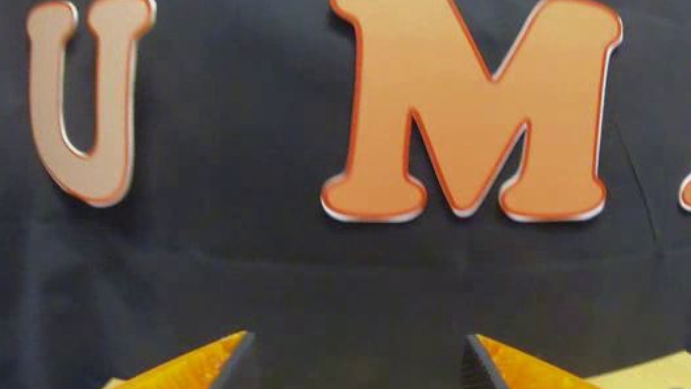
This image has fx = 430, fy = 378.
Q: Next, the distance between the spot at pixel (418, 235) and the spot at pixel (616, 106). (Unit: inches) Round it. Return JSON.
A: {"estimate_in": 13}
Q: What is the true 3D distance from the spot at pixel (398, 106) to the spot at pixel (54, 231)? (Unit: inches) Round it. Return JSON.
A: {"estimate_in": 20}
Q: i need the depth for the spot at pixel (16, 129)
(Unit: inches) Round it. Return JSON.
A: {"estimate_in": 18}
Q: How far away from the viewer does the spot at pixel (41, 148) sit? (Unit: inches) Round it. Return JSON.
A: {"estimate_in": 18}
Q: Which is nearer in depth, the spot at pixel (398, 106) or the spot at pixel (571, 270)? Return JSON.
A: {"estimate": "spot at pixel (398, 106)"}
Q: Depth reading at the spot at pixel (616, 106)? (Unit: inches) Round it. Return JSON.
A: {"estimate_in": 18}
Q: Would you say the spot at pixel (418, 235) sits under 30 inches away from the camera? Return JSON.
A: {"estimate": true}
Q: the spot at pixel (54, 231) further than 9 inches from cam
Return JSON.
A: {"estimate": true}
